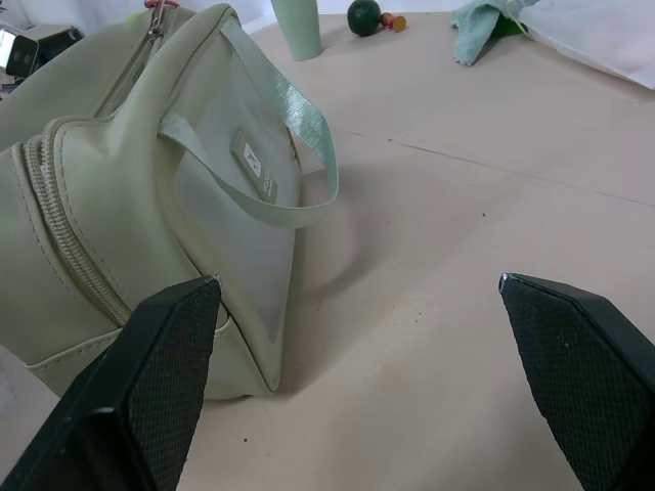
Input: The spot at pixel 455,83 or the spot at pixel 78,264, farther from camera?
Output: the spot at pixel 455,83
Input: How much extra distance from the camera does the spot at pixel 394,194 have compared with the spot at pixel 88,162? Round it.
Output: 17 centimetres
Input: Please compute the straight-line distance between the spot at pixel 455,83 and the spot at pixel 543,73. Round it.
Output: 8 centimetres
